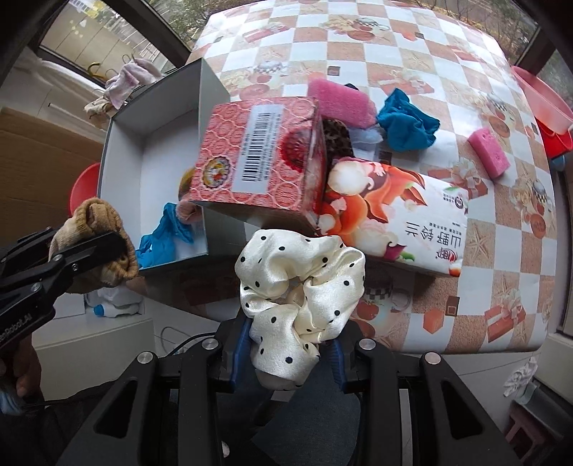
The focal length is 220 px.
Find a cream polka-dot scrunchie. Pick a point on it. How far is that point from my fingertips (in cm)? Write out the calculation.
Where the fingertips would meet: pixel (290, 306), depth ≈ 12.9 cm
Cream polka-dot scrunchie: pixel (315, 311), depth ≈ 8.4 cm
Ahead = object depth - fingertip depth = 8.4 - 12.9 = -4.5 cm
Right of the fingertips ≈ 0.9 cm
Down from the fingertips ≈ -1.0 cm
Total distance = √(ahead² + right² + down²) = √((-4.5)² + 0.9² + (-1.0)²) = 4.7 cm
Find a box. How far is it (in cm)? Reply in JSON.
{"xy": [154, 136], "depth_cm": 33.7}
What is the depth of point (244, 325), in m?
0.09
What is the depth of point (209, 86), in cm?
22.8
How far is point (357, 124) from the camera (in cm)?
20.5
